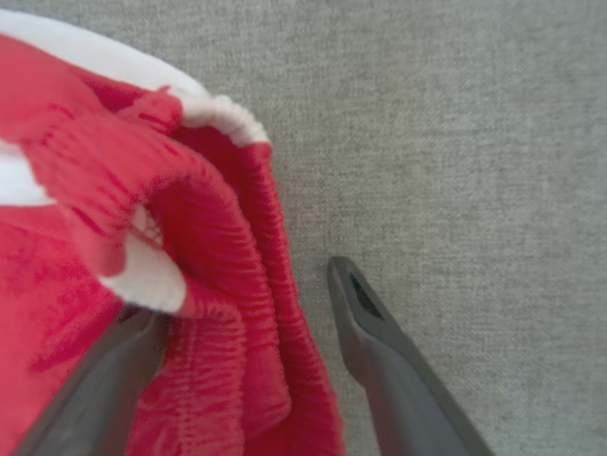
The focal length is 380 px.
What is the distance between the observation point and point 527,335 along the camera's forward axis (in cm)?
10.0

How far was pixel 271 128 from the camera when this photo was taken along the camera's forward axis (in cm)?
10.3

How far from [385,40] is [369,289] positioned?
6.2 cm

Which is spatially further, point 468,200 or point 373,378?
point 468,200

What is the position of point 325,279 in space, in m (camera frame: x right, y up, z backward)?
(0.006, -0.014, -0.103)

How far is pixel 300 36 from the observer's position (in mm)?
102

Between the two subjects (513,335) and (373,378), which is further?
(513,335)

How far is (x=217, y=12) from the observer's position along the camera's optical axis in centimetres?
10.4

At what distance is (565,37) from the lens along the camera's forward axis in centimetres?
9.7

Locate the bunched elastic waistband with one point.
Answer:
[226,260]

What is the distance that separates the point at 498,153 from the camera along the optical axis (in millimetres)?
99

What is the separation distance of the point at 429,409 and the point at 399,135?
6.5 centimetres

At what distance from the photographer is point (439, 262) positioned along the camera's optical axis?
101 mm

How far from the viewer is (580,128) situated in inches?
3.82

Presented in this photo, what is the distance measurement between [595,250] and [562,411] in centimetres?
4.3

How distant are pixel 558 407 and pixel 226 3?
0.138m

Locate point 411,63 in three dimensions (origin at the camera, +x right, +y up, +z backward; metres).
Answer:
(0.026, 0.040, -0.100)
